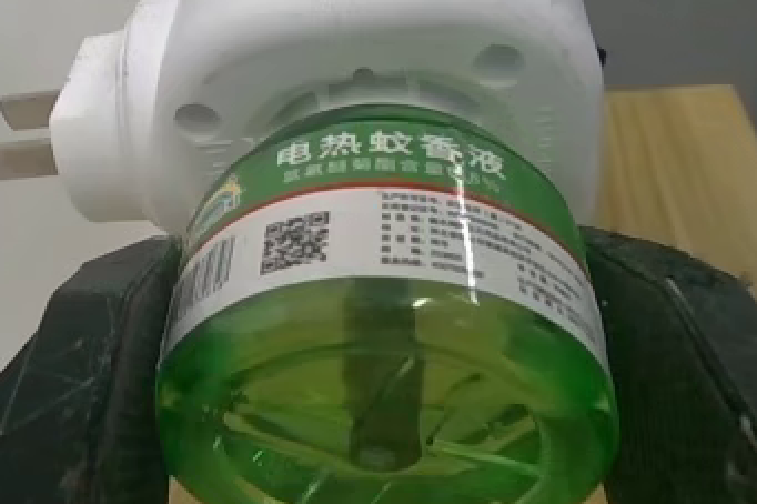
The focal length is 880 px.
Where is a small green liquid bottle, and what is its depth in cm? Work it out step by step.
Location: (387, 389)
Opposite edges: (169, 330), (600, 330)
Span in pixels = 600 − 169 = 431 px
Actual span ≈ 3.7 cm
Distance from the camera = focal length × actual span / span in pixels = 880 × 3.7 / 431 = 7.6 cm
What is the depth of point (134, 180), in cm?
10.3
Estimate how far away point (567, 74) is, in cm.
8.6
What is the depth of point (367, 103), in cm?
8.8
